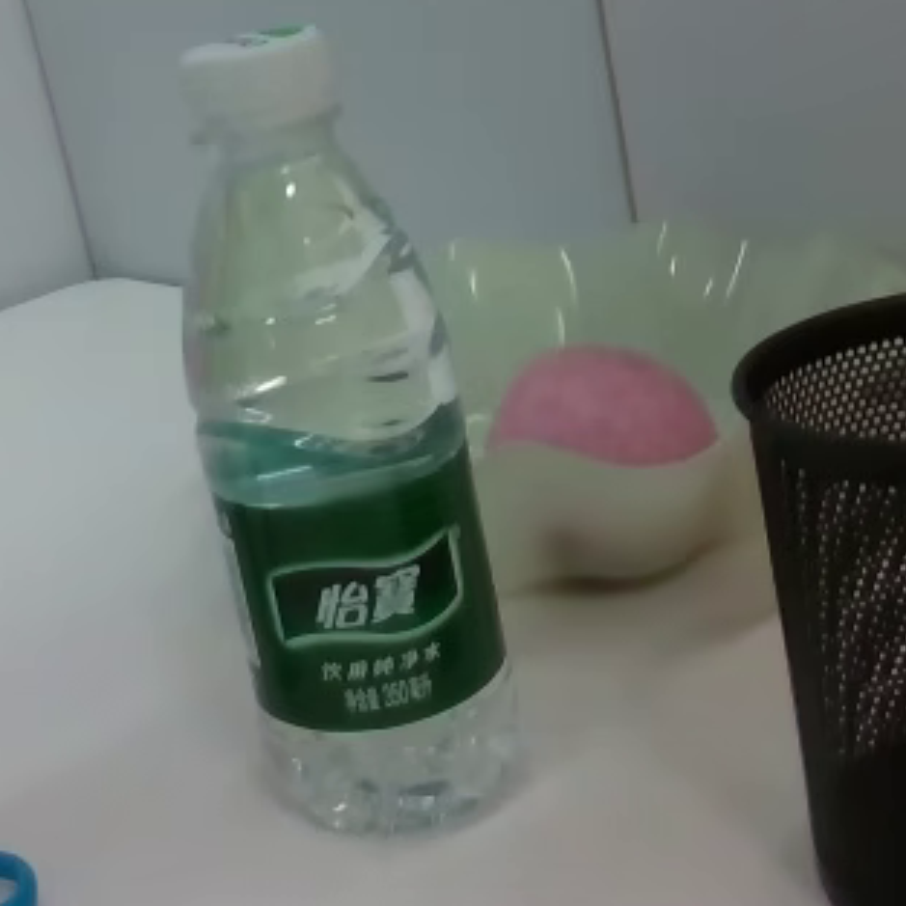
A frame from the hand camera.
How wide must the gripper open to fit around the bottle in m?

0.06

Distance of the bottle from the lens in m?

0.36

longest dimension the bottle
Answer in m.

0.18

